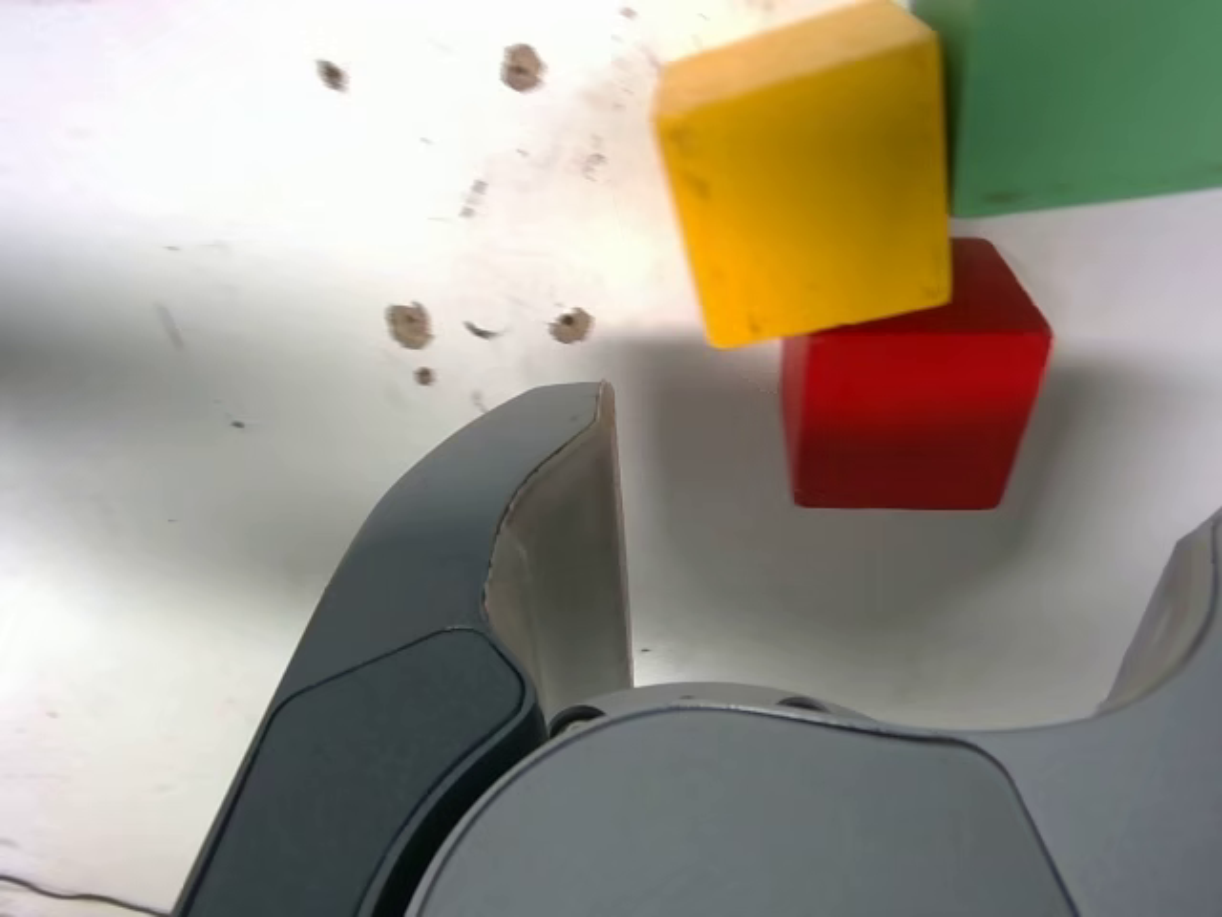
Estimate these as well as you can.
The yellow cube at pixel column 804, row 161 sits 4.2 inches from the camera.
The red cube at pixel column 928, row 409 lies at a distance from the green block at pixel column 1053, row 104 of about 2.0 inches.
